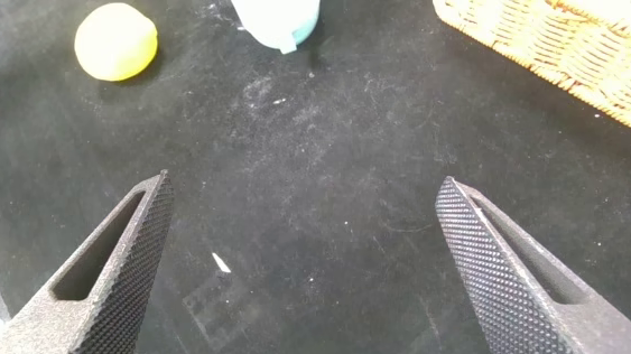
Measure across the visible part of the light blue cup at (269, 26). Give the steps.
Actual span: about 6.3 cm
Endpoints: (244, 26), (314, 26)
Span in the image = 314 - 244 = 70 px
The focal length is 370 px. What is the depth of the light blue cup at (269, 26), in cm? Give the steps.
Depth = focal length * actual span / span in the image = 370 * 6.3 / 70 = 33.3 cm
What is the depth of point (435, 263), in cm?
24.7
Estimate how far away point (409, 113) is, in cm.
28.6
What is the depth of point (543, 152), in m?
0.249
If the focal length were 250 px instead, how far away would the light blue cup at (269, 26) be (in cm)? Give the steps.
Depth = focal length * actual span / span in the image = 250 * 6.3 / 70 = 22.5 cm
